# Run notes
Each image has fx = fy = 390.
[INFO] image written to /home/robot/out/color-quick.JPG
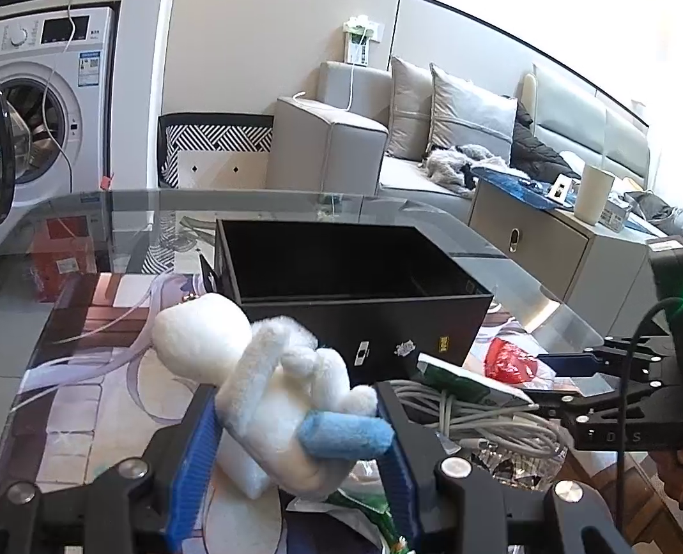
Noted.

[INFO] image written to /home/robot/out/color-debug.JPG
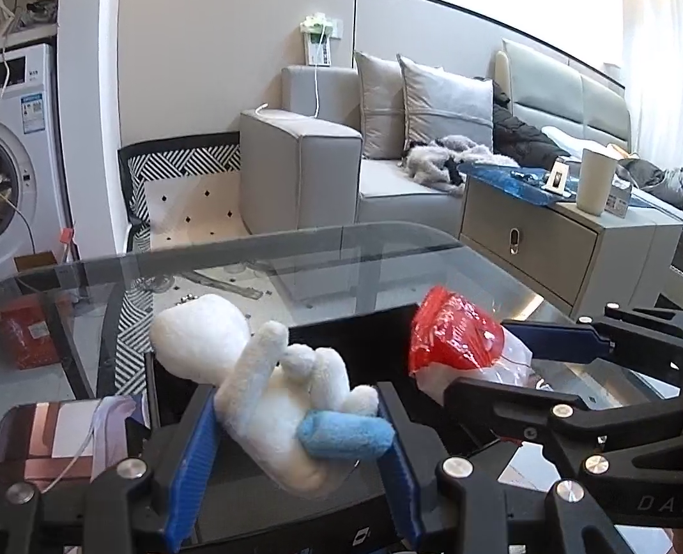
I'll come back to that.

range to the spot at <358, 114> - 63.7 in
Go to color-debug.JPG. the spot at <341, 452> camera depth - 3.8 in
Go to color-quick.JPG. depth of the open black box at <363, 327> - 8.8 in
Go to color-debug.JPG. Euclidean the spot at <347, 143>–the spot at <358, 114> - 28.6 in
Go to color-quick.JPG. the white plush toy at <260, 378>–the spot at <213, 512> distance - 4.2 in
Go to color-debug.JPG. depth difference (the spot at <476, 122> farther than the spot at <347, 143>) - 19.1 in
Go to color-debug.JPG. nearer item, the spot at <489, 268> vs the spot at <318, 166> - the spot at <489, 268>
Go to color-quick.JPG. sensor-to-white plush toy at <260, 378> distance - 4.3 in
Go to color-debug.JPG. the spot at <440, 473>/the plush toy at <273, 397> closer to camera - the spot at <440, 473>
